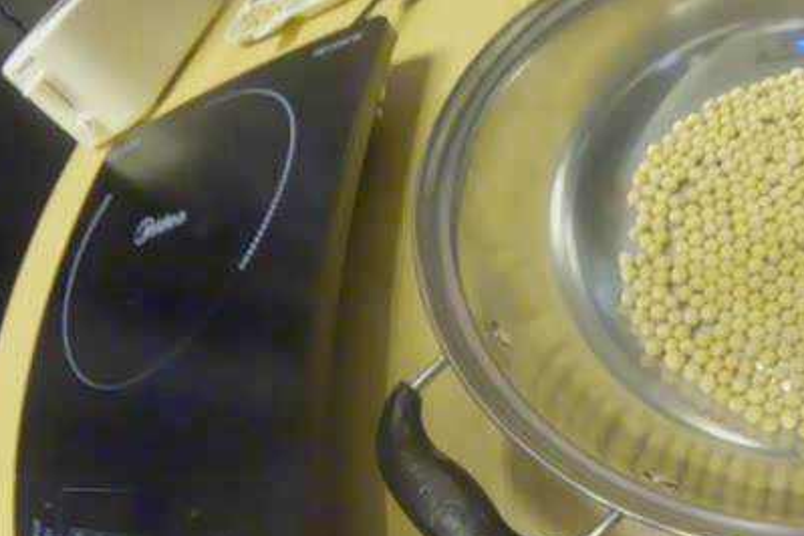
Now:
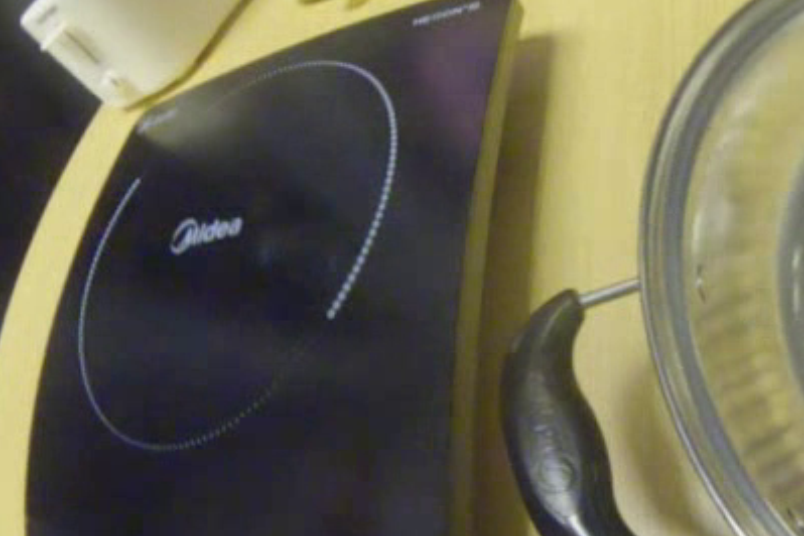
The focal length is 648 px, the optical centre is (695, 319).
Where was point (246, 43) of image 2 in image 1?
[194, 82]
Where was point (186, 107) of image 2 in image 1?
[143, 139]
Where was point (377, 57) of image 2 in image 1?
[292, 85]
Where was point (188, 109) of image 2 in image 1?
[144, 140]
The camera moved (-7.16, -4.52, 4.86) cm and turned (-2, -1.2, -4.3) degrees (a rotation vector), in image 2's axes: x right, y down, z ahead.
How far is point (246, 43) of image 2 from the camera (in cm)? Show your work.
In image 1: (194, 82)
Lens distortion: too large to triangulate
Depth by eye ≈ 36.7 cm
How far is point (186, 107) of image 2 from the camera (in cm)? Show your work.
In image 1: (143, 139)
Lens distortion: too large to triangulate
Depth by eye ≈ 24.9 cm
